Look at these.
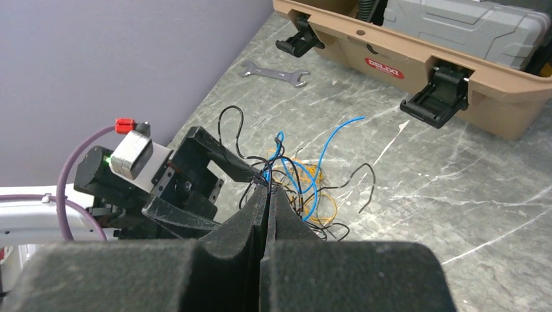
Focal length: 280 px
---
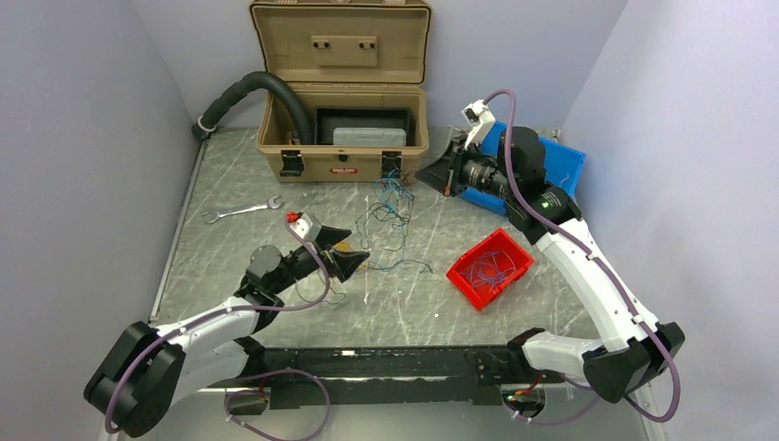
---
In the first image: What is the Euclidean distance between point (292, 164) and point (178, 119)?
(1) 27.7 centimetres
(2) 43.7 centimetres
2

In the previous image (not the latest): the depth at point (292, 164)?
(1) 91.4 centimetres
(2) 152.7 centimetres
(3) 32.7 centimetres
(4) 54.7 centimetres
4

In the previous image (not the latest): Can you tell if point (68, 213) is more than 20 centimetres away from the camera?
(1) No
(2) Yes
2

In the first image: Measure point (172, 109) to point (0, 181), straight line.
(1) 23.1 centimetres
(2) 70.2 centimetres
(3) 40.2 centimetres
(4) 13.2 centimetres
3

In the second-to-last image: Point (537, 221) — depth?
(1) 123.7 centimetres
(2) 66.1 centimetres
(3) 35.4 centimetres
3

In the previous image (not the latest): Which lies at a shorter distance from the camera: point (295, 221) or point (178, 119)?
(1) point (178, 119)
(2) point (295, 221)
2

